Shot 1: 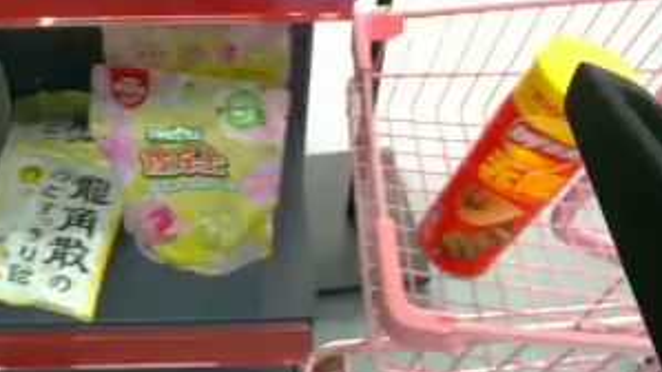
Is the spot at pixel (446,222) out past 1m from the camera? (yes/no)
No.

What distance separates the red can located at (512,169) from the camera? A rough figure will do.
0.53m.

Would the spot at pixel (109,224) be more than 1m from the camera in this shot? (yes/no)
No.

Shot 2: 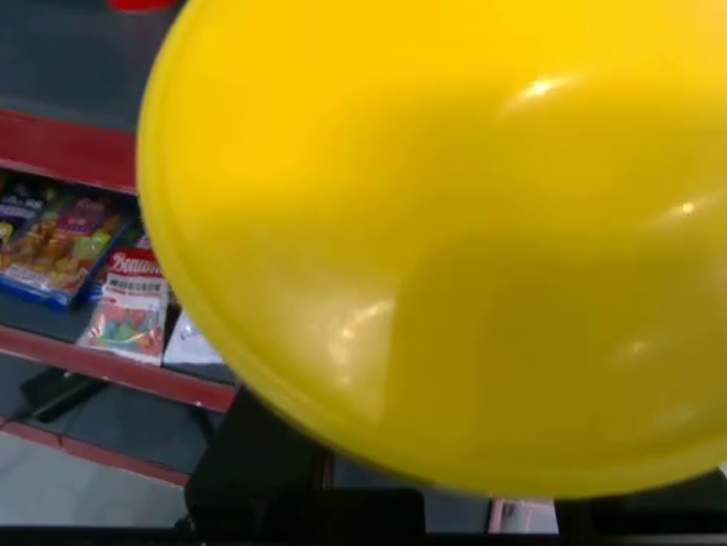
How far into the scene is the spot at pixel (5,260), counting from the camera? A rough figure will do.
0.78m.

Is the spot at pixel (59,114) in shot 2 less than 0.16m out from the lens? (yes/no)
No.

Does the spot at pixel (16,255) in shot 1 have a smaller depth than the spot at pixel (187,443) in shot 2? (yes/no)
Yes.

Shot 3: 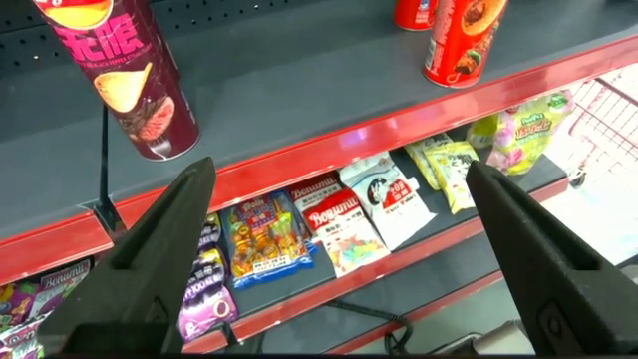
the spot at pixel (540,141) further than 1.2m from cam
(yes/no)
No.

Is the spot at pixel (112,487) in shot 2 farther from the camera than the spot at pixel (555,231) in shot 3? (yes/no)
Yes.

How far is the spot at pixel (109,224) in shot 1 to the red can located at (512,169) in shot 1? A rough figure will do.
0.39m.

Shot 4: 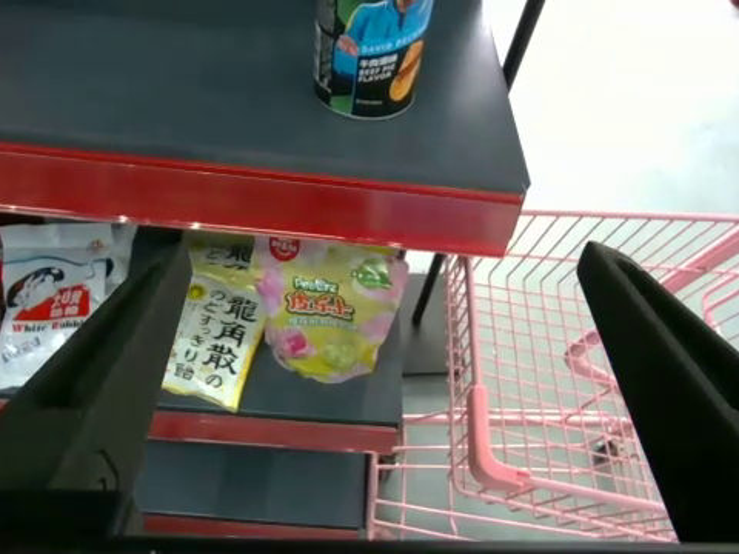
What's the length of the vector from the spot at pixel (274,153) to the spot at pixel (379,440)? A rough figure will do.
0.47m.

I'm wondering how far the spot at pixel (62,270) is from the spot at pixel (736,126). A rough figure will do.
2.61m.

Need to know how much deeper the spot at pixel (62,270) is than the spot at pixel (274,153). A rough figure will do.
0.36m.

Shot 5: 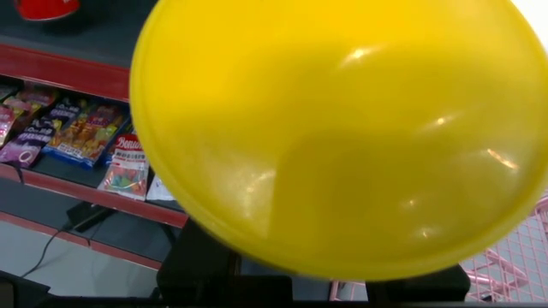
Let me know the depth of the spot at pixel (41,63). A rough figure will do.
0.34m.

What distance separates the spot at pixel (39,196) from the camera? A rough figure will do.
1.10m.

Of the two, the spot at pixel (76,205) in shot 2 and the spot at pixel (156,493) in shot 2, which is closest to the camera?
The spot at pixel (76,205) in shot 2.

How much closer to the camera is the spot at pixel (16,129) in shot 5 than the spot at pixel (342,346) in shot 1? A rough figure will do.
0.29m.

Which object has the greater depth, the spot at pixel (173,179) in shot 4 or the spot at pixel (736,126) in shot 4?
The spot at pixel (736,126) in shot 4.

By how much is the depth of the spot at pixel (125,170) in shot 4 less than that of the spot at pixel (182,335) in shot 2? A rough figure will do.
0.43m.

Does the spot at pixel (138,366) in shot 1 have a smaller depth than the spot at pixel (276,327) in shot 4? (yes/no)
No.

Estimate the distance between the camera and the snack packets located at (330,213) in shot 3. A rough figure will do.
0.71m.

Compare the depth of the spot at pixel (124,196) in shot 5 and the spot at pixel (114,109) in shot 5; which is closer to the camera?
The spot at pixel (124,196) in shot 5.

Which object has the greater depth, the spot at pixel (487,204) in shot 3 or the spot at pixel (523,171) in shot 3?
The spot at pixel (523,171) in shot 3.

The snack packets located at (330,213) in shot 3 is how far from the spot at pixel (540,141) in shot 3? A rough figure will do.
0.52m.

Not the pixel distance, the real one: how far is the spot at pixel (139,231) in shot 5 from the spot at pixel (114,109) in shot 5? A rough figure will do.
0.48m.

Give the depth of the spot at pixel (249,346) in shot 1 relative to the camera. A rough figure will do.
0.70m.

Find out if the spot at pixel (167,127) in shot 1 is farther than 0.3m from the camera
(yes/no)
Yes.

